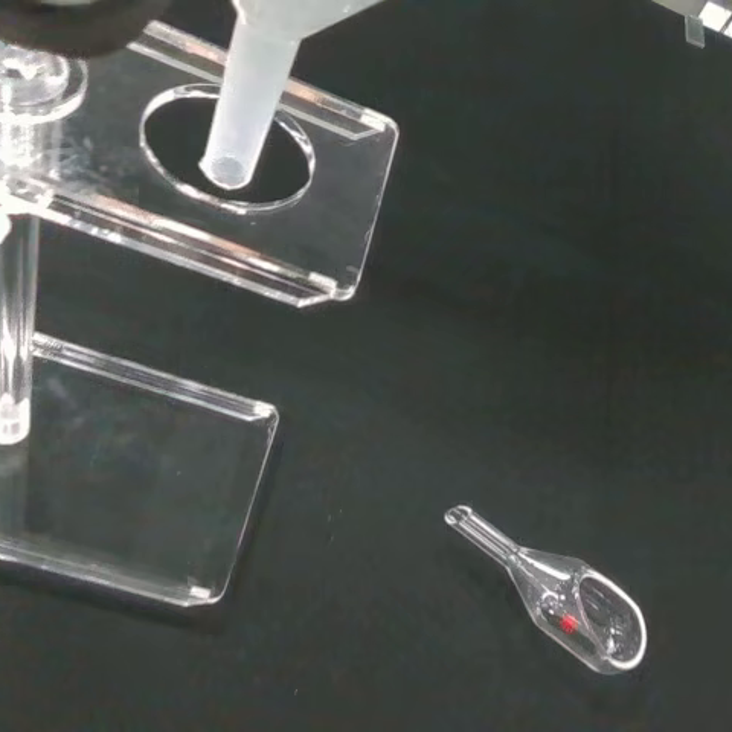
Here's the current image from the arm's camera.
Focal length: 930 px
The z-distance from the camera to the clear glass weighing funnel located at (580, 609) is four hundred twenty-three millimetres.
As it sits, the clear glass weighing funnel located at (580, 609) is twenty-four millimetres tall.
